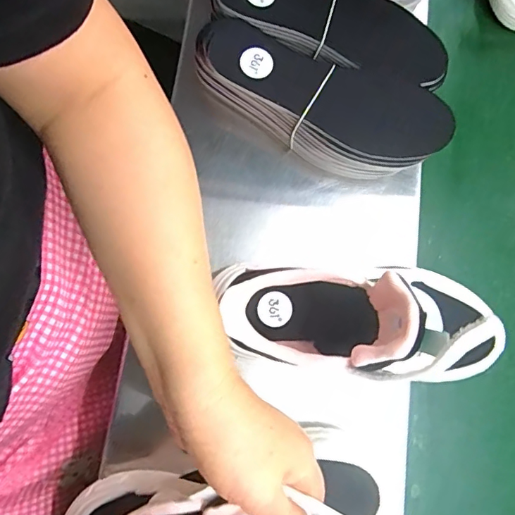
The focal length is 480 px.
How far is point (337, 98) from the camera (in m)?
0.394
